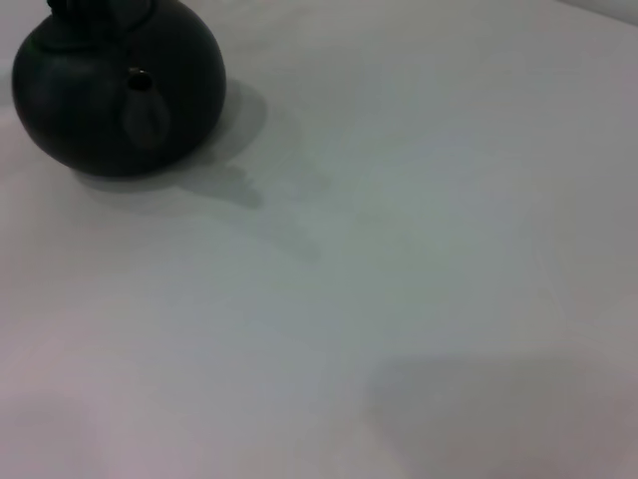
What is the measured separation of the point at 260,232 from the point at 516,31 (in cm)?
25.6

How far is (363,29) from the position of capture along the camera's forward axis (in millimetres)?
494

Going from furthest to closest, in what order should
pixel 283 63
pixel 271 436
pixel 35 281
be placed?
pixel 283 63 > pixel 35 281 > pixel 271 436

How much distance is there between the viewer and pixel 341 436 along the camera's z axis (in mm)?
248

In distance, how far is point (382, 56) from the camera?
1.503 feet

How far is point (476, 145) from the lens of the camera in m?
0.365

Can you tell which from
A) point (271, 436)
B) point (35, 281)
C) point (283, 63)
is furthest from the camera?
point (283, 63)

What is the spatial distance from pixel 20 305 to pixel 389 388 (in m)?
0.212

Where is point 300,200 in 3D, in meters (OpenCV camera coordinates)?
(-0.015, -0.024, 0.358)

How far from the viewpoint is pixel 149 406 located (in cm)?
27.5

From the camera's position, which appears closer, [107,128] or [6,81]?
[107,128]

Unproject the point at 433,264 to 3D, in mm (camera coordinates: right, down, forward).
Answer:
(54, 12, 304)

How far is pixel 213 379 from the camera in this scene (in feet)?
0.915

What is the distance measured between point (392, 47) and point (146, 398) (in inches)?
12.53

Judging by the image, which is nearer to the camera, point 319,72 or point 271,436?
point 271,436

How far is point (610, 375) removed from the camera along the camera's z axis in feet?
0.809

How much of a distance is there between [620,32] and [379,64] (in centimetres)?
17.0

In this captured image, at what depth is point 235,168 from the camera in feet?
1.286

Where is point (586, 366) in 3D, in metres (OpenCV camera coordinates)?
(0.107, 0.052, 0.251)

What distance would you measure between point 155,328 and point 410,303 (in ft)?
0.423

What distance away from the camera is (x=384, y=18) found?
1.645 feet

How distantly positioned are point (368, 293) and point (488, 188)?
0.317 ft

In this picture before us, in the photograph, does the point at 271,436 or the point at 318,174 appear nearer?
the point at 271,436
